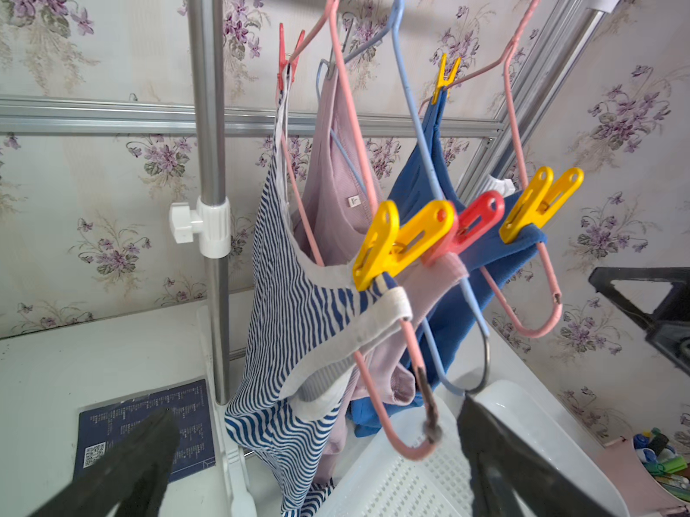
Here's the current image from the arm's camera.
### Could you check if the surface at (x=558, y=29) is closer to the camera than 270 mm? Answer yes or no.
No

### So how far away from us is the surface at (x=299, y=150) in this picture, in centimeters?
57.1 cm

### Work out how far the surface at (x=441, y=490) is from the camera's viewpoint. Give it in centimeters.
48.1 cm

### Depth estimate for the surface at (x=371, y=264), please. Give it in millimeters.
127 mm

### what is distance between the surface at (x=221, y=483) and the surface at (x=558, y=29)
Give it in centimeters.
102.6 cm

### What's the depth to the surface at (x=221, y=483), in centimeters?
42.5 cm

